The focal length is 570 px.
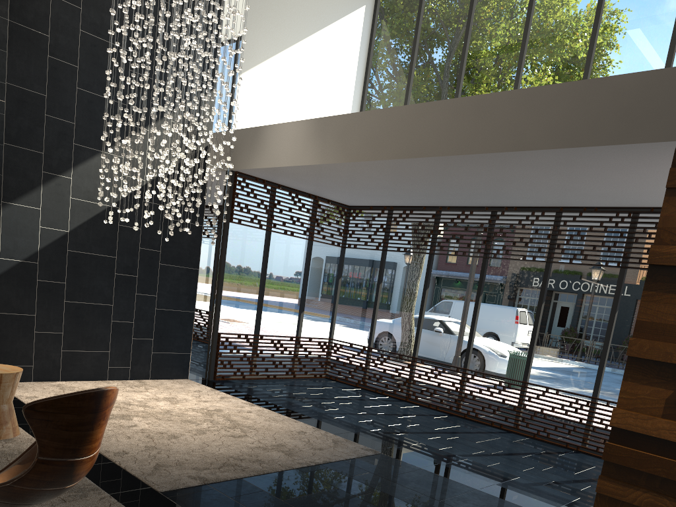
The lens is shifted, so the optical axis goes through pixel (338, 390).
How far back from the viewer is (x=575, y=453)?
21.6 feet

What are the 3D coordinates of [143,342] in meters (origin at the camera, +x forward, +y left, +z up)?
(7.13, 2.43, 0.59)

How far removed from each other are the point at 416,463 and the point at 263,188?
459 cm

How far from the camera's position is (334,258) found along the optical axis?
918 cm

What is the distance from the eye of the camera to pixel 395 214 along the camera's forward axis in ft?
27.9

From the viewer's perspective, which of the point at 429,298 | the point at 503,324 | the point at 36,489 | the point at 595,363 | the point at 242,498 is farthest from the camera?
the point at 429,298

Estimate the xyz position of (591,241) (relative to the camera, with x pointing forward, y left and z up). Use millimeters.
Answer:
(6555, -2916, 1708)

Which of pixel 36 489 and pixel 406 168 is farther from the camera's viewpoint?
pixel 406 168

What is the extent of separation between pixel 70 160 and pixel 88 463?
15.9 feet

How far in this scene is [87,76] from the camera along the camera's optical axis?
6.01m

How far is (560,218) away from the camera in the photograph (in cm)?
683

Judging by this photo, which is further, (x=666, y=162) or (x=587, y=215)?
(x=587, y=215)

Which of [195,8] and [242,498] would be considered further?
[195,8]

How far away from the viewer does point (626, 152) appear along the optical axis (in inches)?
172

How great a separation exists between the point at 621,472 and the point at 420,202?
6.91 metres

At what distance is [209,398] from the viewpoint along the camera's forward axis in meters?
6.72

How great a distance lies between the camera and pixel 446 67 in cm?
783

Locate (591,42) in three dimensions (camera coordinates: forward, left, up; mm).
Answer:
(6499, -2898, 3969)

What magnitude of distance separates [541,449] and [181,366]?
4659mm

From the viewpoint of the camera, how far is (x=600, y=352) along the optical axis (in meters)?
6.56

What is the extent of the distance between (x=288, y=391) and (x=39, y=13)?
16.1 feet

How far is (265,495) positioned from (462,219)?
5250 millimetres

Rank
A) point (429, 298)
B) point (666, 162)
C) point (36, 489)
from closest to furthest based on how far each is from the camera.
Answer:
point (36, 489), point (666, 162), point (429, 298)
